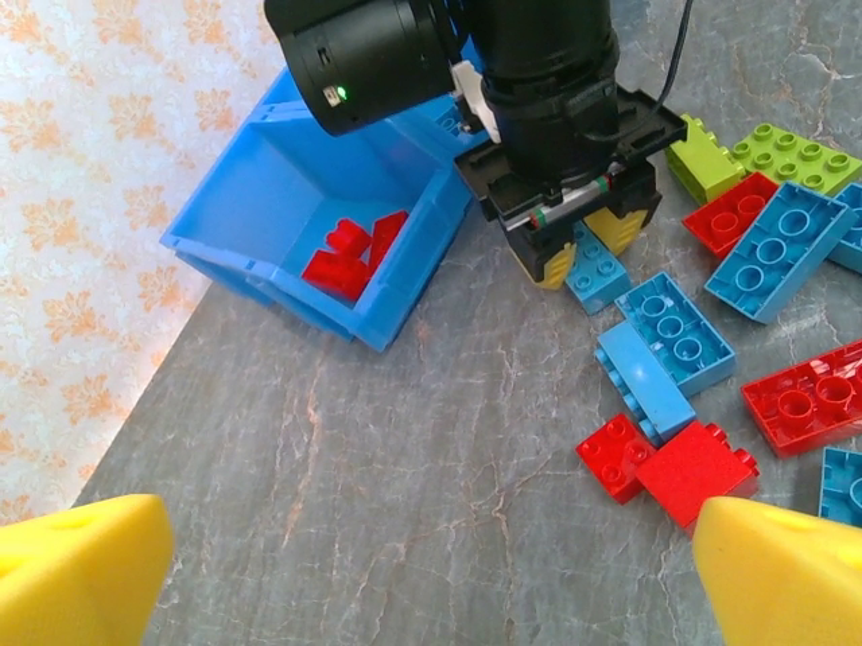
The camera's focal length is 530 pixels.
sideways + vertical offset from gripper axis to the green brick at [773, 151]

201 mm to the right, 29 mm up

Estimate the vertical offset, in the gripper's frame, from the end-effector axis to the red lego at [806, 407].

62 mm down

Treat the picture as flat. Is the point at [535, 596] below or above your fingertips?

below

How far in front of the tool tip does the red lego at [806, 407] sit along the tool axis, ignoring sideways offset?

127 mm

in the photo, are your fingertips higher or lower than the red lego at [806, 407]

lower

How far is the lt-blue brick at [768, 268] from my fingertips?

250 mm

